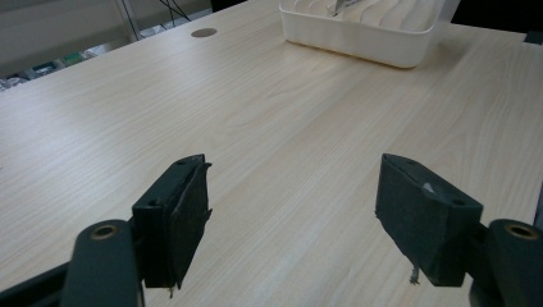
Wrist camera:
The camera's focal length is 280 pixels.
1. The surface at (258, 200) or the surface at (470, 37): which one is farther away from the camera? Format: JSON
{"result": "surface at (470, 37)"}
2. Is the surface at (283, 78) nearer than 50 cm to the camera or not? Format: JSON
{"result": true}
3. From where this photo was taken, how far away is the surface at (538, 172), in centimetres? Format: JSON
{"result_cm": 22.7}
